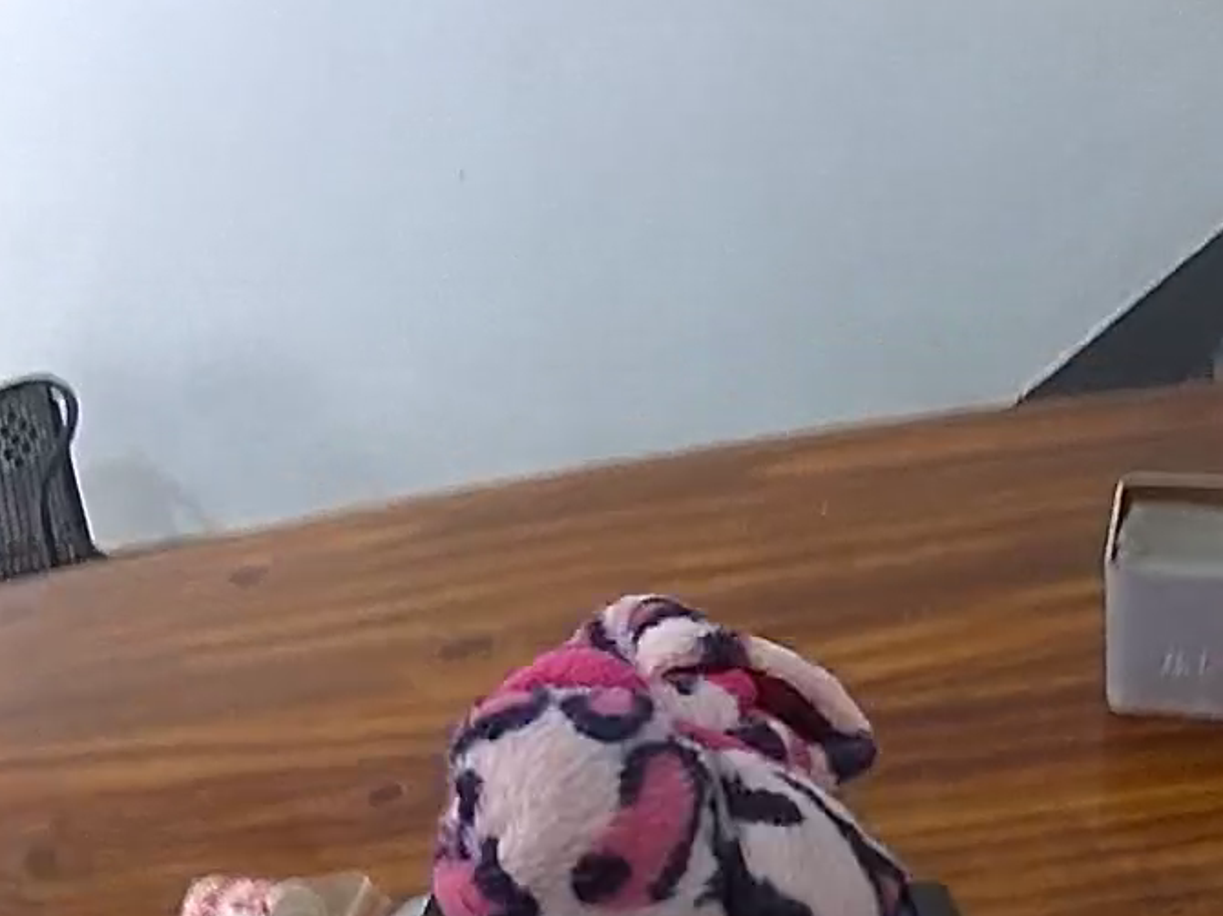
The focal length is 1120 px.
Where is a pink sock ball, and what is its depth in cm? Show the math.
Position in the image: (665, 843)
Opposite edges: (441, 831), (905, 883)
Size in the image = sqrt((905 - 441)^2 + (883 - 831)^2) = 467 px
Real size ≈ 4.7 cm
Depth = focal length * real size / size in the image = 1120 * 4.7 / 467 = 11.3 cm
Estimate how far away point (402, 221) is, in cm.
181.4
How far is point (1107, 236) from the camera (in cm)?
164.1
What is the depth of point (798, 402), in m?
1.878
